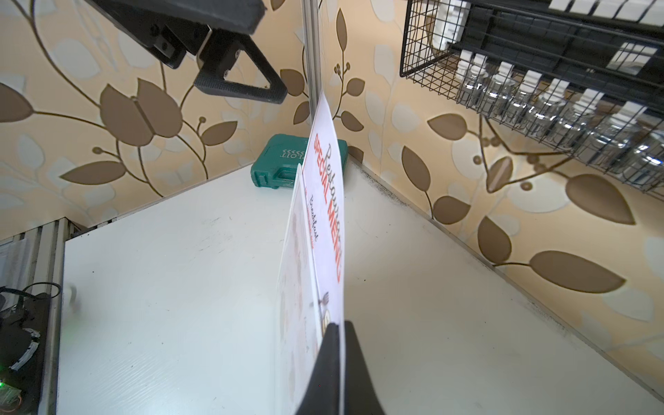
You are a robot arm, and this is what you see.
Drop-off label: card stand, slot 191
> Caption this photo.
A gripper holds a printed menu card above a white table beside leaf-patterned wallpaper.
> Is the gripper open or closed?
The gripper is closed on the printed card.
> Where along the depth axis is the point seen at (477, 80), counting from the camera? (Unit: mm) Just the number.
234
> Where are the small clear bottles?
The small clear bottles are in a black wire rack on the wall.
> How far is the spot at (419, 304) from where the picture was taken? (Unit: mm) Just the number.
432
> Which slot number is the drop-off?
Slot 191
